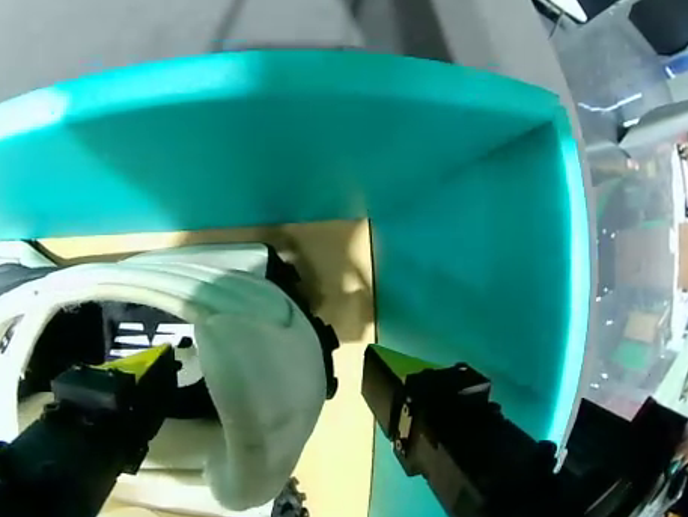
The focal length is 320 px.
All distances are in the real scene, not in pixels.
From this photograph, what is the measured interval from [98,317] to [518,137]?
0.546 feet

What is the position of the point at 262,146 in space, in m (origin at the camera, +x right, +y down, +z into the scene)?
(-0.016, -0.023, 0.061)

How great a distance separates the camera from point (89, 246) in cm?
14.1

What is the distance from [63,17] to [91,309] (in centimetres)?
24.6

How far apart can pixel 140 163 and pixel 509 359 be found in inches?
4.34

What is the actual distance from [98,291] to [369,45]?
0.728 ft

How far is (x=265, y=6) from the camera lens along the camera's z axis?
0.170 meters

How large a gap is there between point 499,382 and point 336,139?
0.278 feet

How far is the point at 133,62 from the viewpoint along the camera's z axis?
14.7 centimetres

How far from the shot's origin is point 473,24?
8.66 inches

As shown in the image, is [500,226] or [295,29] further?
[295,29]

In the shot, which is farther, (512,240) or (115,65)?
(115,65)

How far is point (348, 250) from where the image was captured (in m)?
0.183

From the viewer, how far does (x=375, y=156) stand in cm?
7.6

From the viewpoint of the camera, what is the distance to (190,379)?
0.376ft

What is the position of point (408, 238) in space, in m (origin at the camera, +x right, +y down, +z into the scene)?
(0.030, -0.009, 0.143)

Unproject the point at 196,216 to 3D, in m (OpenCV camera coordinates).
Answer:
(-0.062, -0.017, 0.123)

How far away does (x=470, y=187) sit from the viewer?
9.5cm

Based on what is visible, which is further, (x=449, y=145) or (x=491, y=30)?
(x=491, y=30)

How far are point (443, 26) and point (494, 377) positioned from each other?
26.3 centimetres

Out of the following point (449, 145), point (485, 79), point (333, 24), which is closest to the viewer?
point (485, 79)

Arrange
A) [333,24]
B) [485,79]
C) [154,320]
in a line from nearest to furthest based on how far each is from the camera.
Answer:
[485,79] < [154,320] < [333,24]

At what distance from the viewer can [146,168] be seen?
2.39 inches
